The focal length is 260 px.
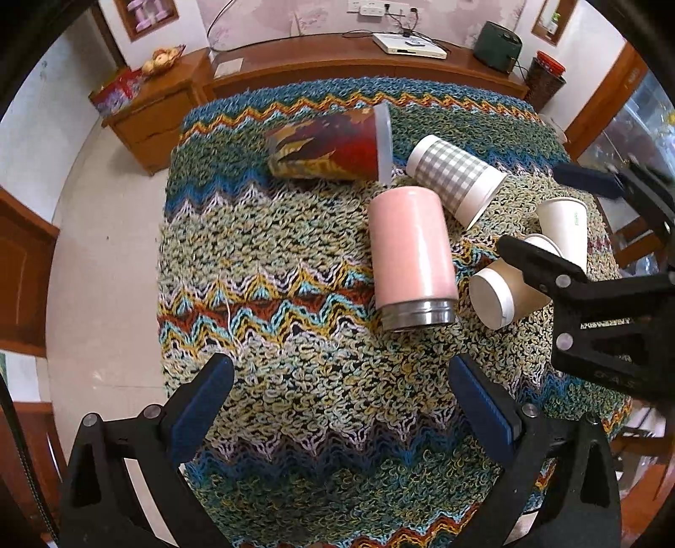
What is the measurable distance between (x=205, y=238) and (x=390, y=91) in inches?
13.35

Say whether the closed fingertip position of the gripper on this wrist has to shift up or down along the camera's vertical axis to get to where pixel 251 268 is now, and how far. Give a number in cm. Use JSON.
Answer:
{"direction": "up", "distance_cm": 4.7}

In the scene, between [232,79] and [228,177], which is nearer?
[228,177]

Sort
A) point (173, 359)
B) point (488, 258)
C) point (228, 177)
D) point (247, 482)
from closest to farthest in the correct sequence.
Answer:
point (247, 482)
point (173, 359)
point (488, 258)
point (228, 177)

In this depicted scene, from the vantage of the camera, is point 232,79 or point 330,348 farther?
point 232,79

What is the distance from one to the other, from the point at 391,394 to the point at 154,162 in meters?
1.449

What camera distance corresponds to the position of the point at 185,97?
71.7 cm

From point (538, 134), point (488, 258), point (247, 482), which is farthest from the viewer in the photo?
point (538, 134)

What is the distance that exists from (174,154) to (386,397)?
1.290ft

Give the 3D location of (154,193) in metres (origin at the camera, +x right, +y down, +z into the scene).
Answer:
(-0.942, -0.450, 1.029)

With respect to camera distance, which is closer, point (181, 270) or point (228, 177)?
point (181, 270)

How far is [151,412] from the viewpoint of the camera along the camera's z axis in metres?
0.063

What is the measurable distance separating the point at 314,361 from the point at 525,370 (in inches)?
8.59

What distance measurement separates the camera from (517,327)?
0.731 ft

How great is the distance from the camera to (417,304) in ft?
0.556

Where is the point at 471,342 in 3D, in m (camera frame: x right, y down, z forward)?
(0.126, 0.058, 0.218)

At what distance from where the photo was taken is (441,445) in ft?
0.629

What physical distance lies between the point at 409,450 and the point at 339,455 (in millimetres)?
63

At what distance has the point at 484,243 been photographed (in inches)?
9.50

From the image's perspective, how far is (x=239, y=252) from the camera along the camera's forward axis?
0.238m

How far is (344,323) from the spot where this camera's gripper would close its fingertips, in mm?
93

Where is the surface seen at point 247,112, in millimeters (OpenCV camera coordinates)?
(-129, -242, 298)

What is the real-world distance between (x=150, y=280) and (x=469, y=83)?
1826mm

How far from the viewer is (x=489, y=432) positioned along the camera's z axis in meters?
0.068

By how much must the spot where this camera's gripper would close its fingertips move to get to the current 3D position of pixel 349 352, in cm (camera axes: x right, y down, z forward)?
(0.9, 2.5, 8.4)

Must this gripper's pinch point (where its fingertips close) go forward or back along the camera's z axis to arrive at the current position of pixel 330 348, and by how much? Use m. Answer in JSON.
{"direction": "forward", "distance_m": 0.084}

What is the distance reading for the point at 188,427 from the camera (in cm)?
6.7
